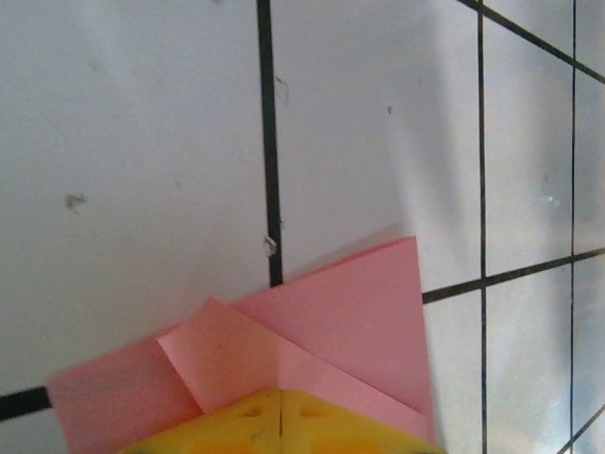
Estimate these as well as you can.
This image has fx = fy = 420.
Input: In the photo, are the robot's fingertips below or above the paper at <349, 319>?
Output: The robot's fingertips appear below the paper at <349, 319> in the photo.
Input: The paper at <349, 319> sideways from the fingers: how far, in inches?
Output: My estimate is 0.7 inches to the right.
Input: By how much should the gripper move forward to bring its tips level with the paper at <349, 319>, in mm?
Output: 23 millimeters.
